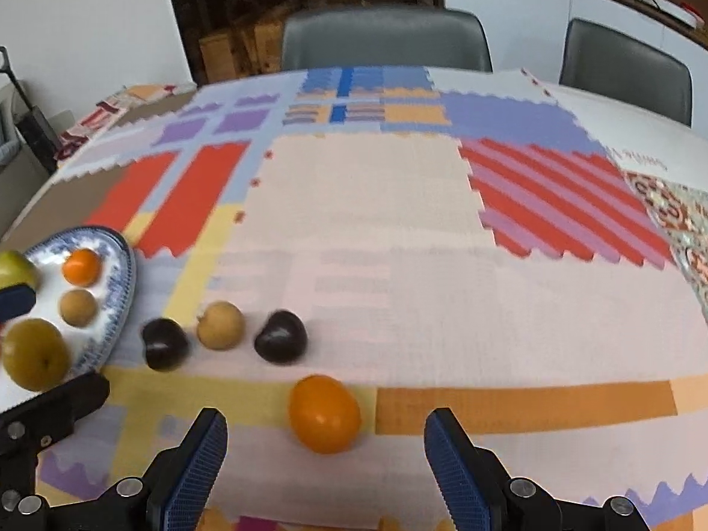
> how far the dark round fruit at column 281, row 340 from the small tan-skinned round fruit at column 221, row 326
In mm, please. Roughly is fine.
35 millimeters
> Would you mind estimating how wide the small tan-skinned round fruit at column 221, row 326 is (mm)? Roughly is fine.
27 millimeters
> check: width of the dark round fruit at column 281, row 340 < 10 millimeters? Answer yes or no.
no
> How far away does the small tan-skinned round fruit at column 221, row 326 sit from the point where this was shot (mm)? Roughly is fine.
193 millimeters
